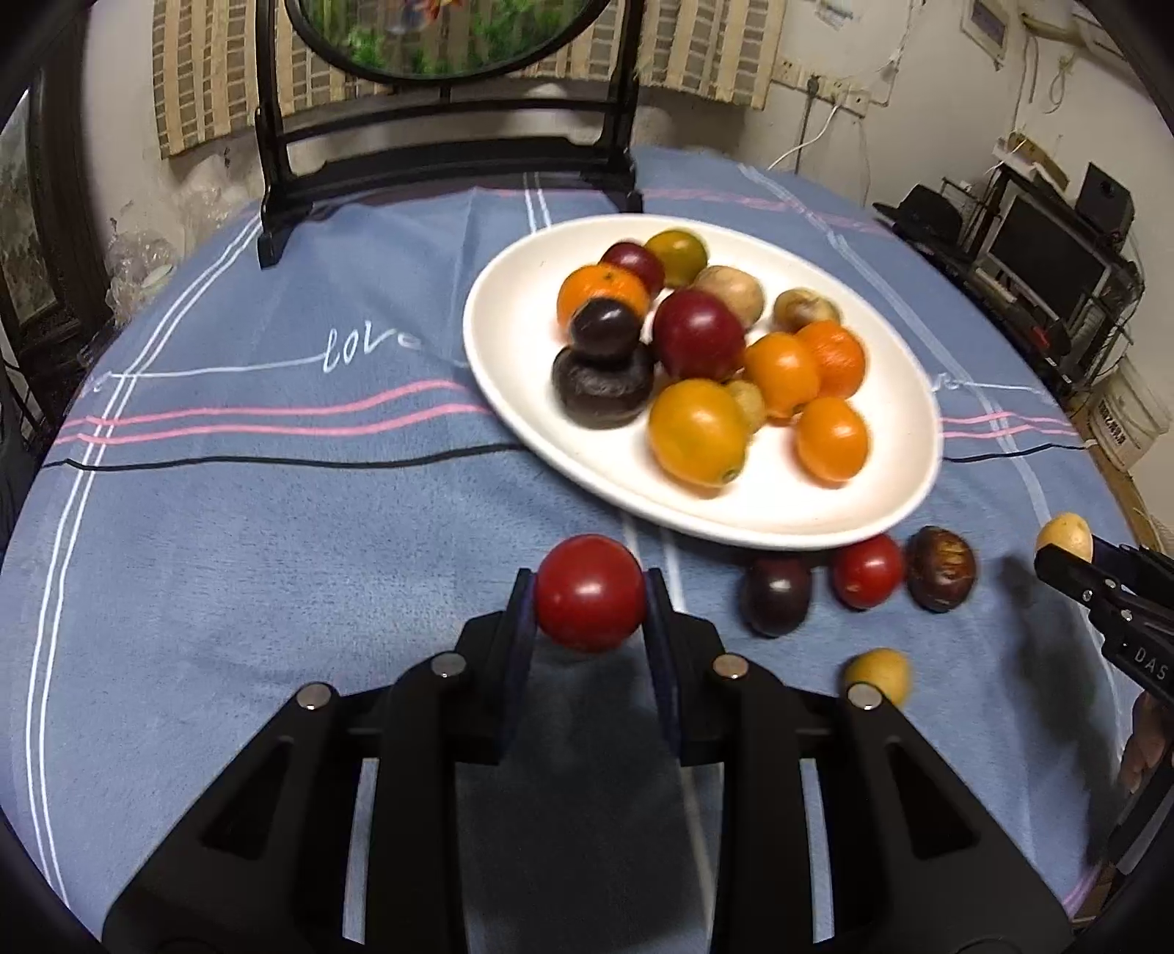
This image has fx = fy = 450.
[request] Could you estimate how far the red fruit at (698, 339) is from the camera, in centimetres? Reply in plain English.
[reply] The red fruit at (698, 339) appears at a camera distance of 16.7 centimetres.
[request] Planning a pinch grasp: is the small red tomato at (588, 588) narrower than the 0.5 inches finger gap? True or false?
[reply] False.
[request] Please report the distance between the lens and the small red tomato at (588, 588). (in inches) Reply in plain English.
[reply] The small red tomato at (588, 588) has a depth from the camera of 4.2 inches.
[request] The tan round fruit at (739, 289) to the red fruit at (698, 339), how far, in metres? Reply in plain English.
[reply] Between the tan round fruit at (739, 289) and the red fruit at (698, 339), the distance is 0.096 metres.
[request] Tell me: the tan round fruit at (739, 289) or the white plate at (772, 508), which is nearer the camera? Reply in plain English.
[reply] Between the tan round fruit at (739, 289) and the white plate at (772, 508), the lens is nearest to the white plate.
